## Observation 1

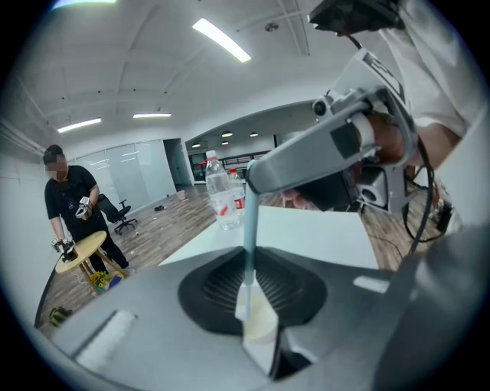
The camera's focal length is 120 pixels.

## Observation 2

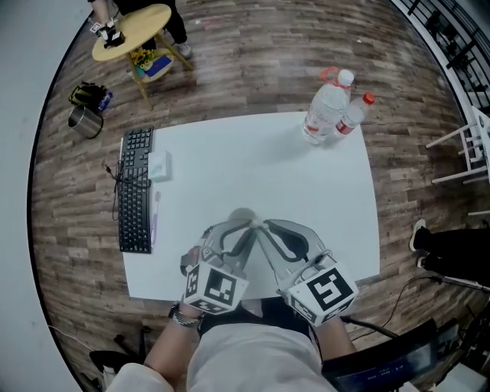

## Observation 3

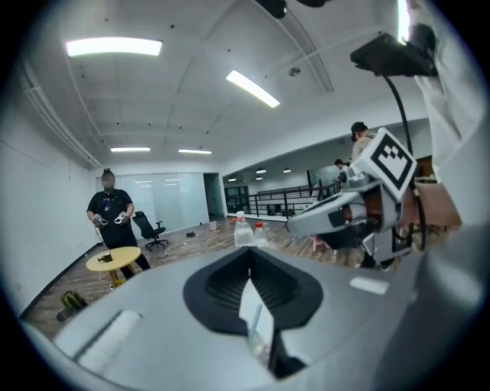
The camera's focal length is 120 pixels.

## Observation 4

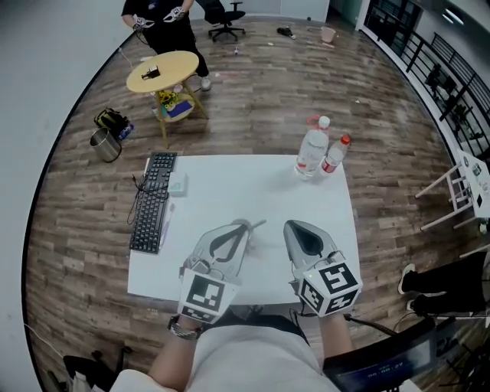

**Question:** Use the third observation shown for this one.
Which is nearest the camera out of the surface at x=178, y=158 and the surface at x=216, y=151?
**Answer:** surface at x=178, y=158

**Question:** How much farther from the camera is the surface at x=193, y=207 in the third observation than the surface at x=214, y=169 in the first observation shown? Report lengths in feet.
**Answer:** 14.7

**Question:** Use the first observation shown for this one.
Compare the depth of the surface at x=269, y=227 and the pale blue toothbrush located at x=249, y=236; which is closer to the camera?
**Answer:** pale blue toothbrush located at x=249, y=236

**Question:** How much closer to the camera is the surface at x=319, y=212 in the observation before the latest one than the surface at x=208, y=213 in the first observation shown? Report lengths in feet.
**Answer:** 7.4

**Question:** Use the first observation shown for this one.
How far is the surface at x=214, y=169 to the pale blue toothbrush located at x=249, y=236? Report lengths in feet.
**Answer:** 1.1

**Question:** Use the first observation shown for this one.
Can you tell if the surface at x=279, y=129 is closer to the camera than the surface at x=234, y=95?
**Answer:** no

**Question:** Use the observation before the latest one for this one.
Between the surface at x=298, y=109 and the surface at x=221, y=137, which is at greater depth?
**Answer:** surface at x=221, y=137

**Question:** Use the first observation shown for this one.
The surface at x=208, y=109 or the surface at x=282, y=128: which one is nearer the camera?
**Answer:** surface at x=208, y=109

